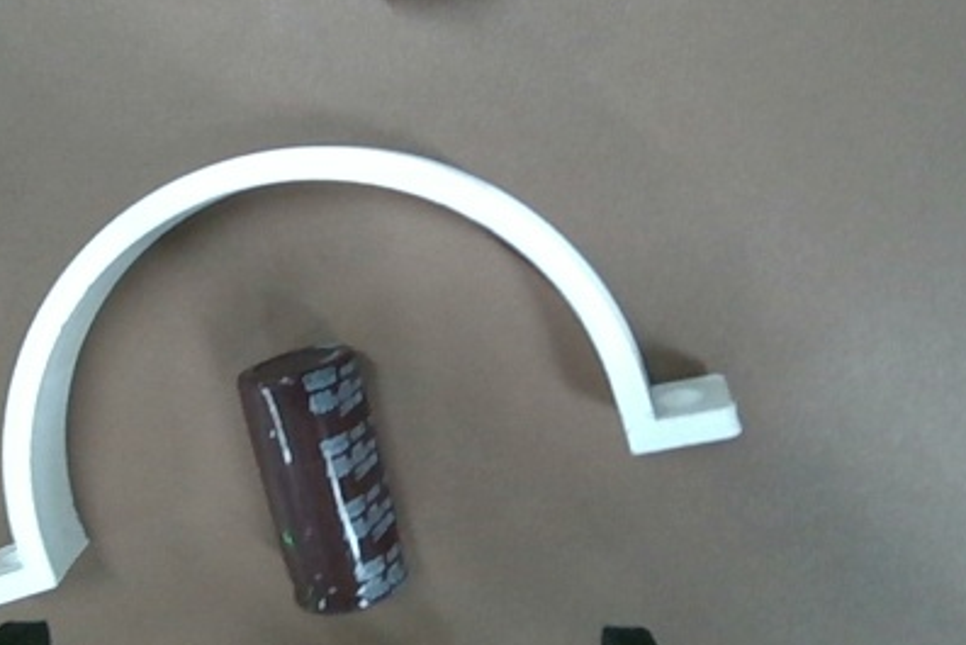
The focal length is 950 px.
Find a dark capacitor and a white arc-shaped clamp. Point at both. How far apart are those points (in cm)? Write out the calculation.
Dark capacitor: pixel (324, 478), depth ≈ 22.3 cm
White arc-shaped clamp: pixel (329, 166), depth ≈ 21.3 cm
Offset across the image ≈ 7.2 cm
Depth offset = 22.3 - 21.3 = 1.0 cm
Straight-line distance = √(offset across the image² + depth offset²) = √(7.2² + 1.0²) = 7.3 cm
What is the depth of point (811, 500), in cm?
24.2
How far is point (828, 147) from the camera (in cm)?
22.4
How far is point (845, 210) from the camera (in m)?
0.226
